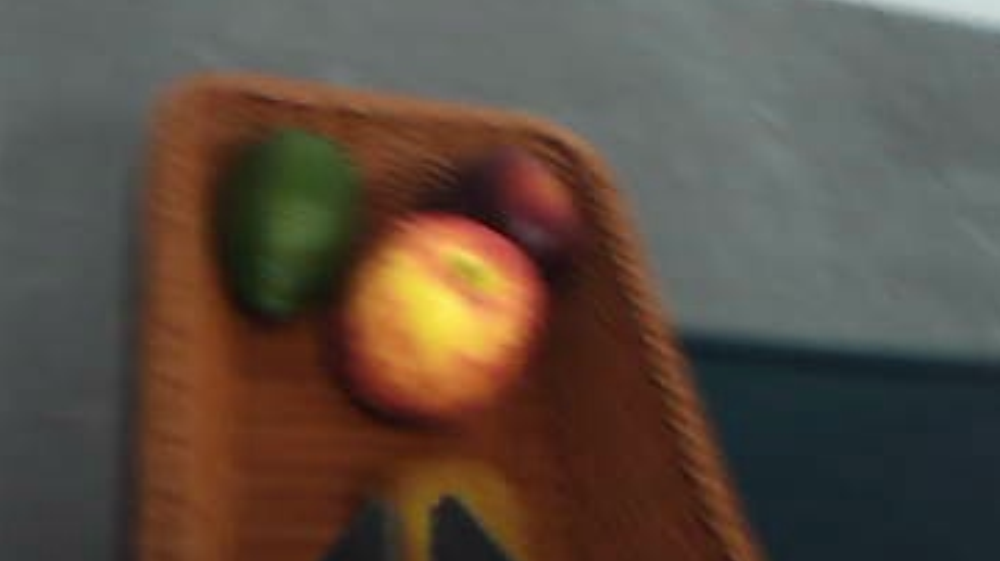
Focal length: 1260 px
1. will need to grip the green fruit, how wide is it
A rough figure will do.
5 centimeters
2. Report the point-to-point distance between the plate @ x=937, y=504 and the green fruit @ x=284, y=220. A rough figure will do.
31 centimeters
3. Measure the green fruit for me, longest side. A rough figure will do.
7 centimeters
